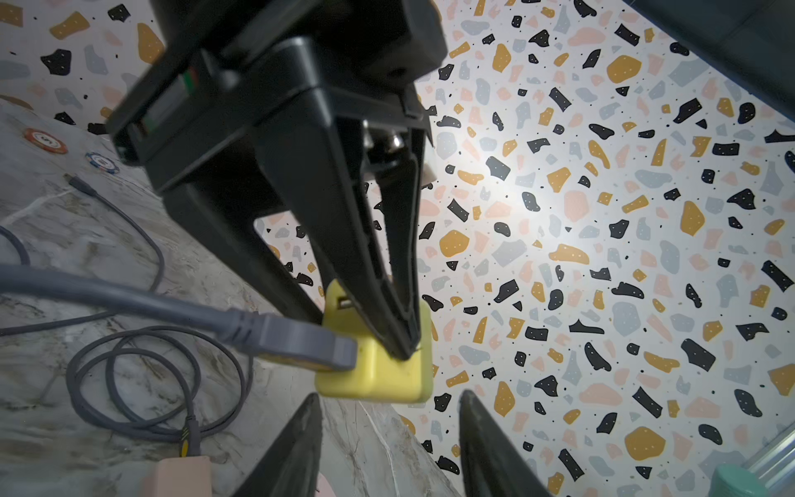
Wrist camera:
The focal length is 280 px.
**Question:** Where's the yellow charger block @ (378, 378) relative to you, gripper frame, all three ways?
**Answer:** left: 0.5 centimeters / up: 1.6 centimeters / back: 0.3 centimeters

